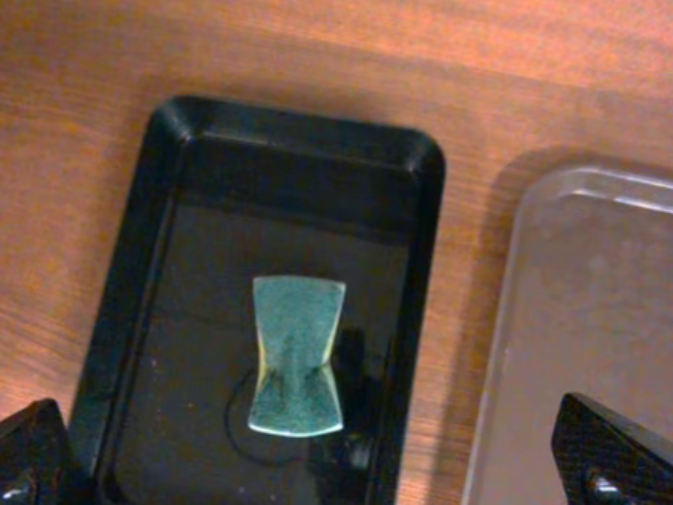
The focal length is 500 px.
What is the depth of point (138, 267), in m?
0.324
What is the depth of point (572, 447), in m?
0.090
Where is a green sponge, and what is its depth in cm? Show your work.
Pixel: (297, 410)
Edge pixels: (294, 437), (298, 277)
Span in the image = sqrt((298 - 294)**2 + (437 - 277)**2) = 160 px
Physical span ~ 9.1 cm
Distance from the camera = focal length * physical span / span in the image = 500 * 9.1 / 160 = 28.4 cm
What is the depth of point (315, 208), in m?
0.338
